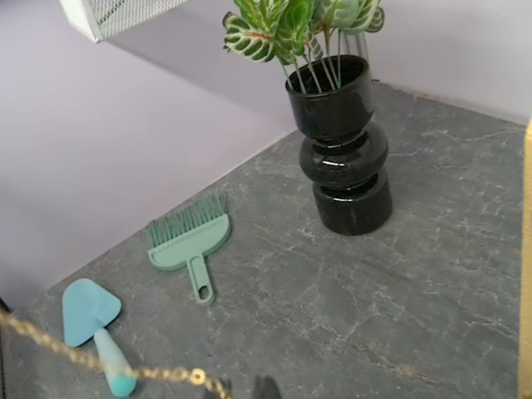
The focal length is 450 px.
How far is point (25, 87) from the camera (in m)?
0.59
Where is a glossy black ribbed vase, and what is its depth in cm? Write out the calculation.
Position in the image: (346, 144)
Edges: (299, 157), (385, 135)
Apparent size = sqrt((385 - 299)^2 + (157 - 135)^2) = 89 px
Actual size ≈ 9.9 cm
Depth = focal length * actual size / apparent size = 450 * 9.9 / 89 = 50.1 cm
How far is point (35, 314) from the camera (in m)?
0.60
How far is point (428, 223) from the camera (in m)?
0.52
